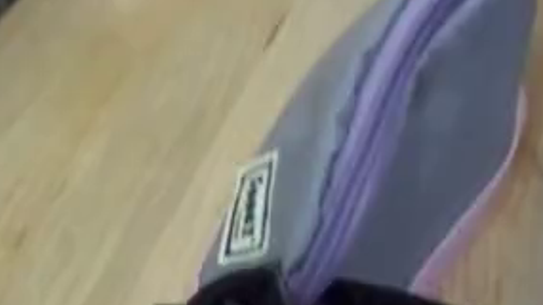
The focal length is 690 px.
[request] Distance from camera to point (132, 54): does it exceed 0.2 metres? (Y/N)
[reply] Y
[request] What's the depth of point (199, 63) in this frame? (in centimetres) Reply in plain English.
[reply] The z-distance from the camera to point (199, 63) is 36.1 centimetres.
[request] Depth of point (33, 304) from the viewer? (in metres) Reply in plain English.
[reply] Looking through the camera, point (33, 304) is about 0.264 metres away.
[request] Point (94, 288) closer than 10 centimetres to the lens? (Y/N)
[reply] N
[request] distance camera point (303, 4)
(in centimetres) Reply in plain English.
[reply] Looking through the camera, point (303, 4) is about 39.8 centimetres away.
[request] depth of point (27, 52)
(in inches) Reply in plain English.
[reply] Point (27, 52) lies at roughly 13.9 inches from the camera.
